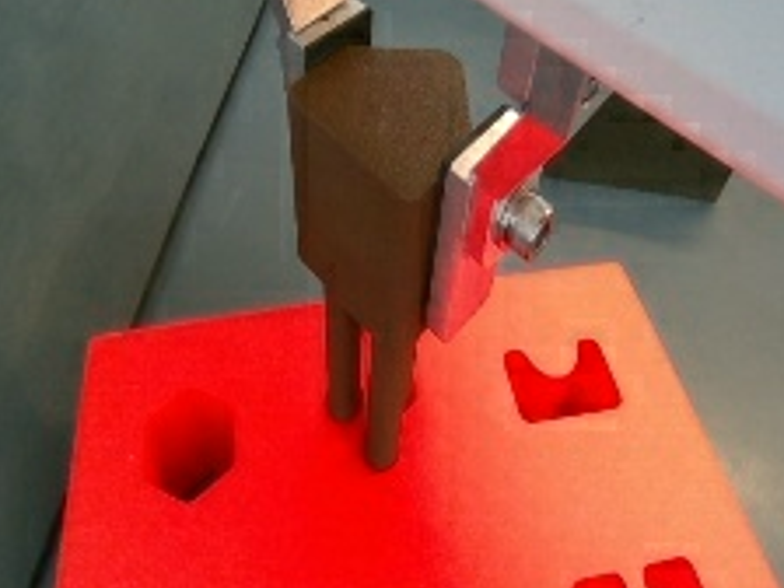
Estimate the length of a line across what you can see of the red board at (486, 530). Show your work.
Actual size ≈ 23.0 cm
Edge pixels: (68, 530), (750, 530)
Size in the image = 750 - 68 = 682 px
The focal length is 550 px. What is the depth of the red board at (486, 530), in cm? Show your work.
Distance = focal length × actual size / size in the image = 550 × 23.0 / 682 = 18.5 cm
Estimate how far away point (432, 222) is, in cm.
12.0
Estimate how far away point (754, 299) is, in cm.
30.6
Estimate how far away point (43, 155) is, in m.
0.259
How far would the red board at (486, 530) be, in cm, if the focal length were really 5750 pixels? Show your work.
Distance = focal length × actual size / size in the image = 5750 × 23.0 / 682 = 193.9 cm
